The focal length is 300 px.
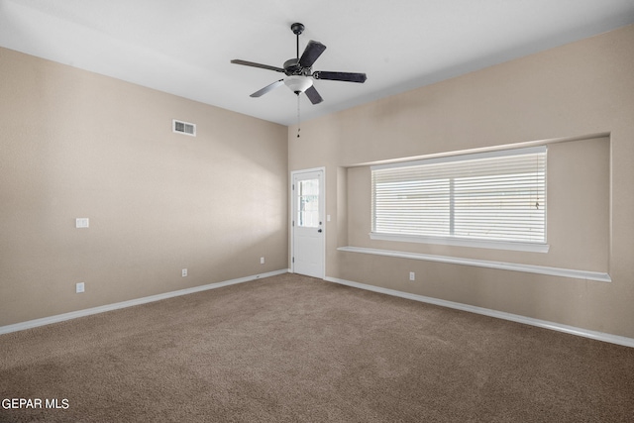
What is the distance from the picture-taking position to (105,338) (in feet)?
10.6

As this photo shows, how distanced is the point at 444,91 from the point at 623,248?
9.02 feet

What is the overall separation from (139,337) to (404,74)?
4.59 m

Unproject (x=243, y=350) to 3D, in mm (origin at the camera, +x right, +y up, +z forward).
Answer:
(-735, -1382, 2969)

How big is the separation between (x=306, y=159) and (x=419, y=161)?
7.63ft

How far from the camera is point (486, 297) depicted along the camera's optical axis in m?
3.89

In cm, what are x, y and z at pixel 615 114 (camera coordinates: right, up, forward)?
(308, 100, 307)

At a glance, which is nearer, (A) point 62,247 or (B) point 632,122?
(B) point 632,122

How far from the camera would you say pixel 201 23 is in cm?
294

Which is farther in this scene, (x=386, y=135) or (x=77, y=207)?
(x=386, y=135)

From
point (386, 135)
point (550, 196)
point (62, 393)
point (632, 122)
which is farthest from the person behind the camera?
point (386, 135)

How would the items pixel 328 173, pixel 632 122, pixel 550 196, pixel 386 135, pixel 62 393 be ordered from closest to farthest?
pixel 62 393 → pixel 632 122 → pixel 550 196 → pixel 386 135 → pixel 328 173

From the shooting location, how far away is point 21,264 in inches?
137

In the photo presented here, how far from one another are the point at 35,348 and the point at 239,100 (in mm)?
4106

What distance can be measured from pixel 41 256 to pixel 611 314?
254 inches

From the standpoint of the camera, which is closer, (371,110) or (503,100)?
(503,100)

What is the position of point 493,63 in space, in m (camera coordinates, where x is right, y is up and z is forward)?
(2.25, 1.88, 3.79)

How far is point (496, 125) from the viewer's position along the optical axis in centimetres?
381

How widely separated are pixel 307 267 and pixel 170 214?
2.79 metres

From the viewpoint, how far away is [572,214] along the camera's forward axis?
3.52m

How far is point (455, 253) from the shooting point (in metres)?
4.46

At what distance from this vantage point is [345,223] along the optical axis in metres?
5.79

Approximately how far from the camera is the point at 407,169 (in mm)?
5039
